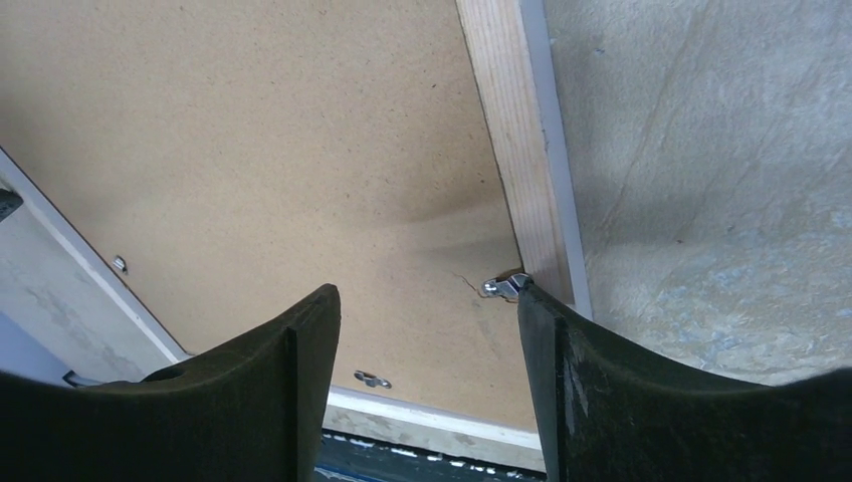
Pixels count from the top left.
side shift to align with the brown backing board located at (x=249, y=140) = Left 0.070 m
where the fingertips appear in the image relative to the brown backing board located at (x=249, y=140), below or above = Below
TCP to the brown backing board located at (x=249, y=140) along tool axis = 0.057 m
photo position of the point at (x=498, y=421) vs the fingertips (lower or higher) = Lower
